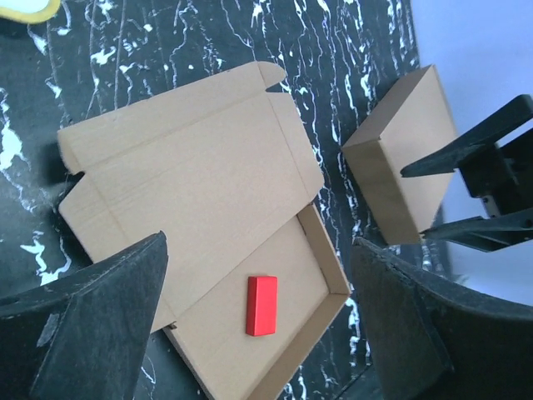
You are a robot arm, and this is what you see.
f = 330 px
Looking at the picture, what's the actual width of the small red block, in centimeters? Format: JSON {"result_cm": 3.1}
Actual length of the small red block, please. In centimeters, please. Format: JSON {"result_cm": 5.9}
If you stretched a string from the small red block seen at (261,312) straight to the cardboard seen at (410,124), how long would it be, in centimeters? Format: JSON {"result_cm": 34.8}
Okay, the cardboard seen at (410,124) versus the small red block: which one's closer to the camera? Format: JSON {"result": "small red block"}
